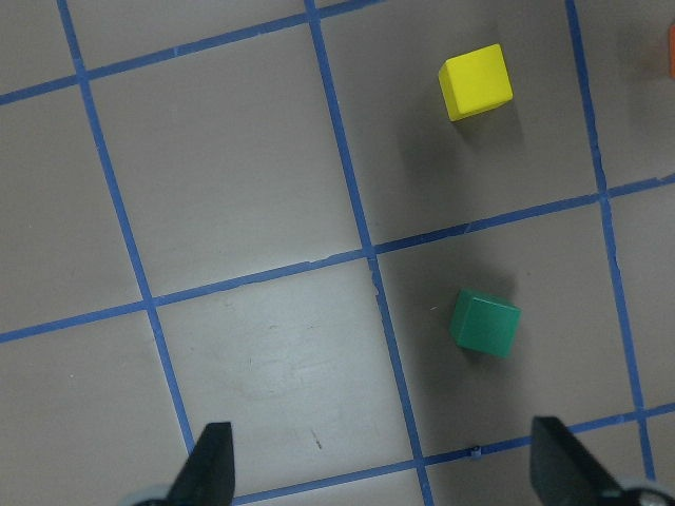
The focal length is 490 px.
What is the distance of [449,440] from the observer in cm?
52.8

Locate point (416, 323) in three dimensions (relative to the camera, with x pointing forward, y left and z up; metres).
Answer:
(0.512, -0.078, -0.074)

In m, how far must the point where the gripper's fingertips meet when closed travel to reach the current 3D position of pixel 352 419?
0.387

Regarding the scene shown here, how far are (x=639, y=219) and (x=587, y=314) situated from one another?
10.9 centimetres

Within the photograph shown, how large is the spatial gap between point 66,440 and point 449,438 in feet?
1.383

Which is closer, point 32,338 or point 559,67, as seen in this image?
point 559,67

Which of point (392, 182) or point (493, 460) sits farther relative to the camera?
point (493, 460)

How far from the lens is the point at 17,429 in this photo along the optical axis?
53.8cm

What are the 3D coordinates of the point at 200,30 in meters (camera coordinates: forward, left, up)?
(0.480, 0.139, 0.219)

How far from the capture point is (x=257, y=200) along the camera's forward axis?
0.500m

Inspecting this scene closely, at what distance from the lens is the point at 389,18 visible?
47.4cm

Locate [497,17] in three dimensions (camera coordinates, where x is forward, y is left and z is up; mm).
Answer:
(472, -150, 228)

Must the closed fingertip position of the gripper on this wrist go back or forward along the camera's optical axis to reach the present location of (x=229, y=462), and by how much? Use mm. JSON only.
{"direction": "back", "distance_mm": 20}

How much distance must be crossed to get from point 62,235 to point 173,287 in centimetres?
12.7

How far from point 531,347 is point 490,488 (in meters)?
0.165

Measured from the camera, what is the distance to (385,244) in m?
0.503

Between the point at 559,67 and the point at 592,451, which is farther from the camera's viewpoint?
the point at 592,451

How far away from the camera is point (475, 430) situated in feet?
1.725

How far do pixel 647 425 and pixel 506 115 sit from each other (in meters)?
0.363

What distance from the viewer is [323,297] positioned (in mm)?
511

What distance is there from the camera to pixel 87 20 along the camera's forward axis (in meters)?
0.481

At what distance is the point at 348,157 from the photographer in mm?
492

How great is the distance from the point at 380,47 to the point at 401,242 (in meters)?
0.194

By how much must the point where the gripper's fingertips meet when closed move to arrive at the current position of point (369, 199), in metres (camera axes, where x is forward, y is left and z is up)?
(0.337, -0.016, 0.112)

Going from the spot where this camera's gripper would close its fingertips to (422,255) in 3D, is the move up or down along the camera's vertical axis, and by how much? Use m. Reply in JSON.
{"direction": "up", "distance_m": 0.055}
